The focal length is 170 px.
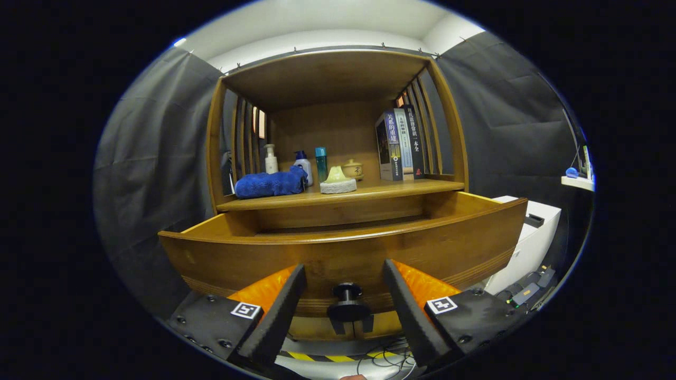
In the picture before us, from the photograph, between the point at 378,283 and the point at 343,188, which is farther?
the point at 343,188

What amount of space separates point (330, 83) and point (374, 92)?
0.611 ft

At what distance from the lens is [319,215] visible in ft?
1.607

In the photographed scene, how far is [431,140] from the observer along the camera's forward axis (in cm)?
43.1

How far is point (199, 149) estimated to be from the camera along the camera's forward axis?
2.841 ft

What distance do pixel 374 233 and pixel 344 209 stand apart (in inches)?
13.51

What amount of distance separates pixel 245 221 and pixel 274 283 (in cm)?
36.6

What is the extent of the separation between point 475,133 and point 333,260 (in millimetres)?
1587

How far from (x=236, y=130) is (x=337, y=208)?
0.407 m

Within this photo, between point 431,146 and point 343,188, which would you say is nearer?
point 343,188

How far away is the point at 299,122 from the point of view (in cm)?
65.9

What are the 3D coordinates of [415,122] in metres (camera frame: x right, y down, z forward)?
(0.240, -0.279, 0.475)

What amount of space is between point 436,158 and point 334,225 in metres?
0.367

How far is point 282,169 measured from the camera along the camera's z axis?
27.53 inches

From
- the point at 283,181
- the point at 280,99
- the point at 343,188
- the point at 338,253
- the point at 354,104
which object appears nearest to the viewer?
the point at 338,253

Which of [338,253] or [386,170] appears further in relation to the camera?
[386,170]

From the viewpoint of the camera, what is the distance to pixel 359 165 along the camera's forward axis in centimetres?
60.4

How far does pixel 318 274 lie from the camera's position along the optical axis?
146 millimetres

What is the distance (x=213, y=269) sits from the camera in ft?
0.479

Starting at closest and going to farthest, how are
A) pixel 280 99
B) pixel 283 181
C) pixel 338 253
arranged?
1. pixel 338 253
2. pixel 283 181
3. pixel 280 99

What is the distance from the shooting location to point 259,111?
0.562 m

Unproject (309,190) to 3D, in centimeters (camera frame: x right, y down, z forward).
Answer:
(-9.2, -2.2, 48.5)

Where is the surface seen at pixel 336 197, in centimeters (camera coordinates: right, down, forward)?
(-1.0, 0.0, 32.8)
